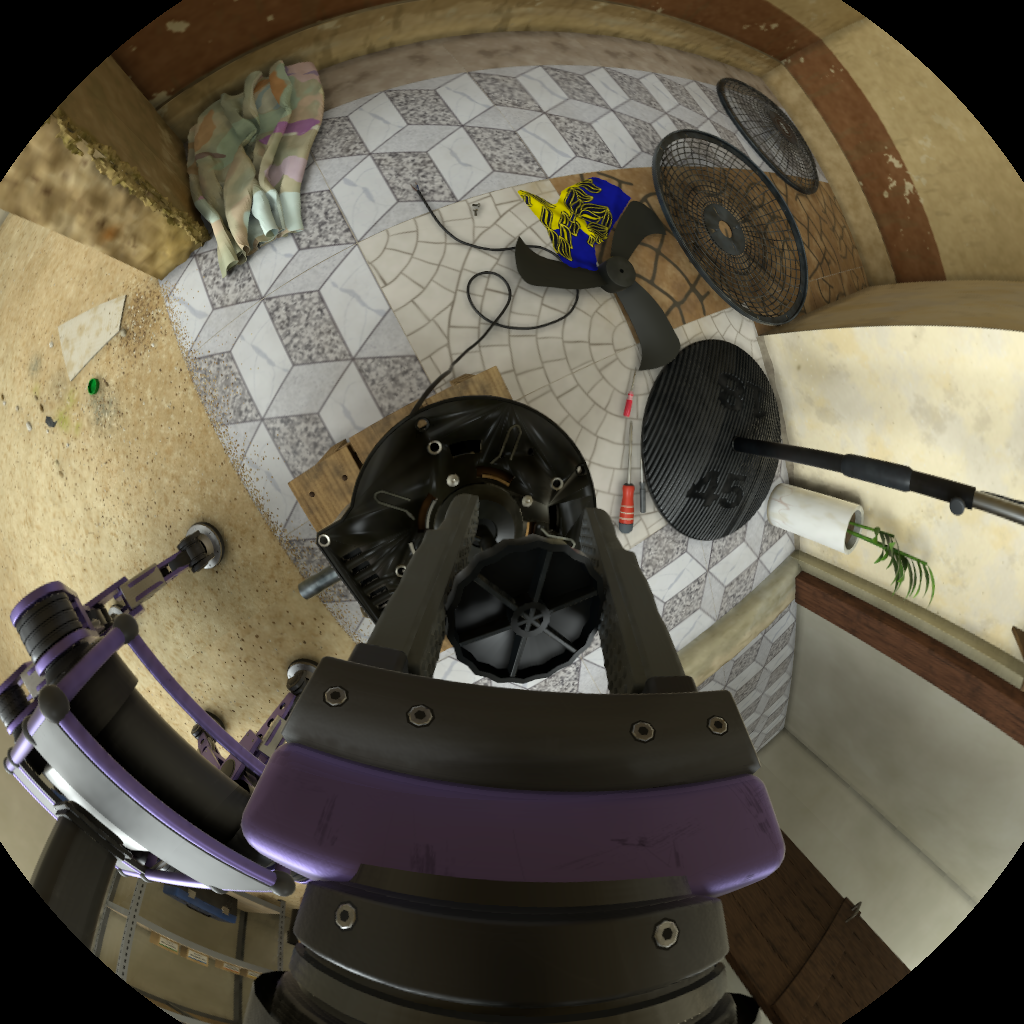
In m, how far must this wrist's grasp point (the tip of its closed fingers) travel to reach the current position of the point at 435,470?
0.054

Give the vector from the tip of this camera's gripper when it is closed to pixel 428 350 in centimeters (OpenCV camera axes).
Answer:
(-15.1, -27.9, 40.7)

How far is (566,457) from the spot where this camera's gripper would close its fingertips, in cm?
4.7

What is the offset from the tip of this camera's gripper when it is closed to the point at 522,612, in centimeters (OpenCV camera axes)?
(-0.5, 2.6, -6.5)

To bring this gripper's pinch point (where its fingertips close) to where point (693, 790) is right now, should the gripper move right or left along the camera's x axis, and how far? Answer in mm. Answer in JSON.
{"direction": "right", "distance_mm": 19}

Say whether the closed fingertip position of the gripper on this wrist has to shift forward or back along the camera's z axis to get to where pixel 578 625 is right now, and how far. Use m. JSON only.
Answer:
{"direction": "back", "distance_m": 0.053}

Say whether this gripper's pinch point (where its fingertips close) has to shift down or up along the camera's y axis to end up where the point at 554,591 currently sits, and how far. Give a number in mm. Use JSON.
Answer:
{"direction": "down", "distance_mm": 22}

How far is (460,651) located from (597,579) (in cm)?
4.6

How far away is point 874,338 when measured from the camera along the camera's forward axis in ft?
1.379

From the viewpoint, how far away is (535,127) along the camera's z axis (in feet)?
1.565

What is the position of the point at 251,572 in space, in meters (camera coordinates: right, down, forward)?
(-0.509, 0.118, 0.585)

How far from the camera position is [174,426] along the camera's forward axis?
47.5 centimetres

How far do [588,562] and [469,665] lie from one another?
1.86 inches

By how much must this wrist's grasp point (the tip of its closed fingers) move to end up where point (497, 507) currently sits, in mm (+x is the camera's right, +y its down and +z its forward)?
(-16, -5, 15)

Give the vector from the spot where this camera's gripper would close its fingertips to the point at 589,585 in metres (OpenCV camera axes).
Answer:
(0.016, 0.020, -0.056)

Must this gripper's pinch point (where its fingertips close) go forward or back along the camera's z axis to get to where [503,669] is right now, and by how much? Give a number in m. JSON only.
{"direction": "back", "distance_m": 0.056}

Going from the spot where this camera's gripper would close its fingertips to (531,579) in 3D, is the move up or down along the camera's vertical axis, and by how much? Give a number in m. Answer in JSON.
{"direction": "down", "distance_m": 0.017}

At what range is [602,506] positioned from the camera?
73.0 cm

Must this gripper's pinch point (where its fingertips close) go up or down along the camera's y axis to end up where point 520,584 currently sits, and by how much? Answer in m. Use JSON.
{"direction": "down", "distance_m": 0.019}

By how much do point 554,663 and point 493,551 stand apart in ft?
0.151
